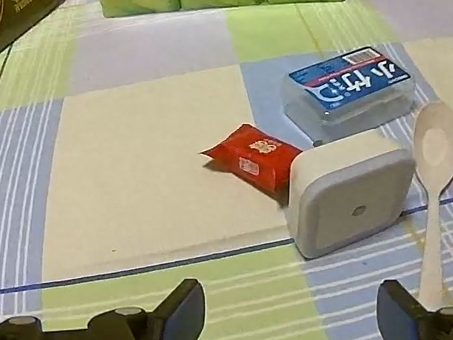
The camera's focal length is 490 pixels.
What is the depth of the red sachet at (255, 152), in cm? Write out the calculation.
True size ≈ 3.2 cm
Endpoints: (242, 178), (266, 133)
Size in pixels = √((266 - 242)² + (178 - 133)²) = 51 px
Depth = focal length · true size / size in pixels = 490 · 3.2 / 51 = 30.7 cm
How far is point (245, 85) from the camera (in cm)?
36.3
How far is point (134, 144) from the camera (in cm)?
31.7
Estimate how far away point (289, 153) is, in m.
0.29
